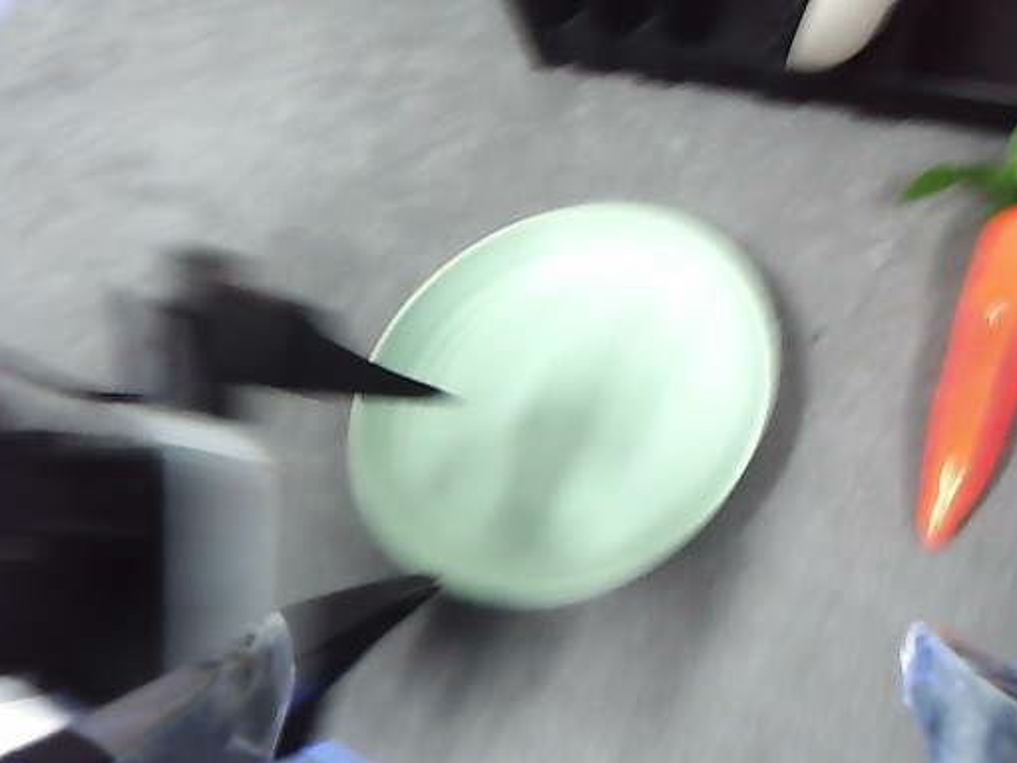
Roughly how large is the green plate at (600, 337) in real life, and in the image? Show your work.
True size ≈ 20.1 cm
Edges: (463, 593), (663, 210)
Size in the image = √((663 − 463)² + (593 − 210)²) = 432 px
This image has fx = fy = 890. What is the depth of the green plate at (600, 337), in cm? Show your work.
Distance from the camera = focal length × true size ÷ size in the image = 890 × 20.1 ÷ 432 = 41.4 cm
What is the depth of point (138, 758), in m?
0.092
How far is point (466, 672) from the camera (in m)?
0.383
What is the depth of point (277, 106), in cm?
59.0
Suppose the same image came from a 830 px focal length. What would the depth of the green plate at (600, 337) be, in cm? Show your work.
Distance from the camera = focal length × true size ÷ size in the image = 830 × 20.1 ÷ 432 = 38.6 cm
